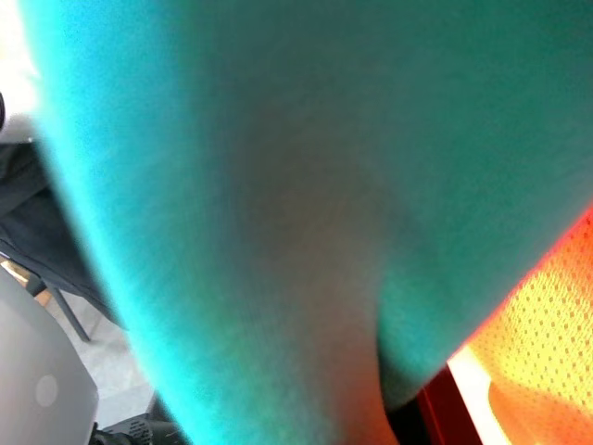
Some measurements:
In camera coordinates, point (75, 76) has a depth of 0.048 meters.
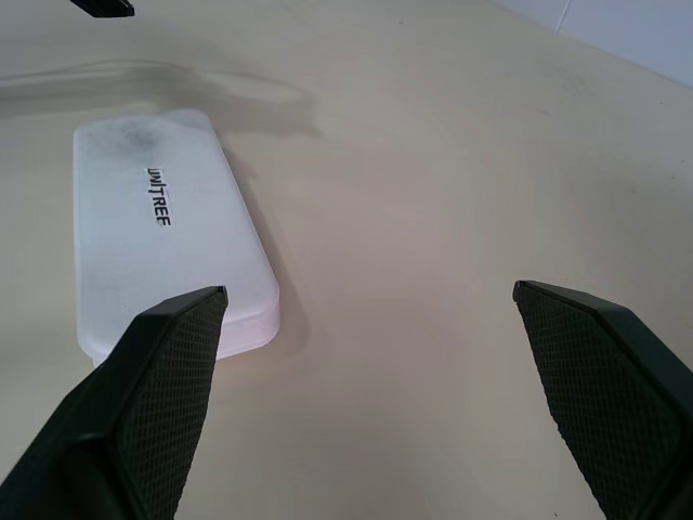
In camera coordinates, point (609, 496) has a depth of 0.068 meters.
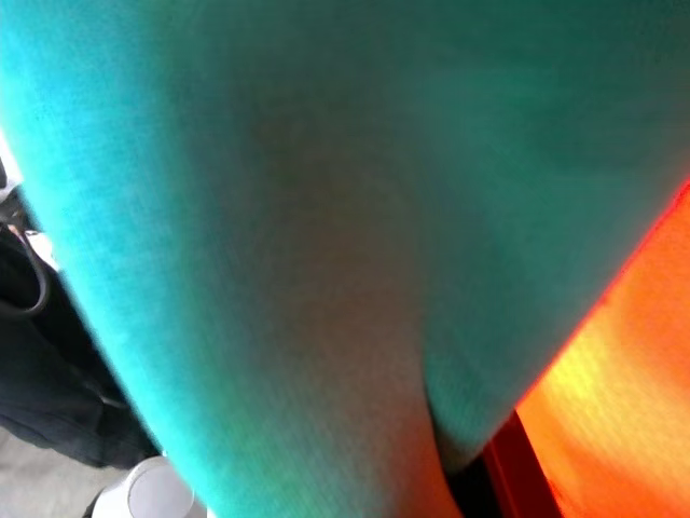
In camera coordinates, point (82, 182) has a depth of 0.047 meters.
